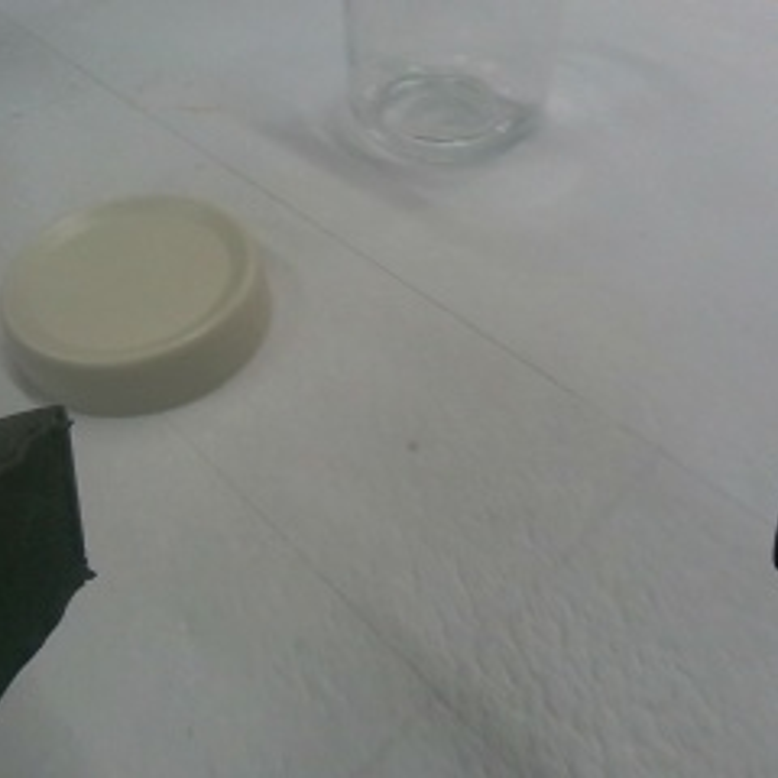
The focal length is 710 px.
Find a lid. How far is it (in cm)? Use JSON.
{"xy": [131, 299], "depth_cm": 21.7}
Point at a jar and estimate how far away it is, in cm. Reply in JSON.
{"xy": [448, 76], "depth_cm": 32.8}
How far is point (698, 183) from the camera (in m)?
0.277
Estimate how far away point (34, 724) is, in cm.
15.9
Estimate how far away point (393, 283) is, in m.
0.247
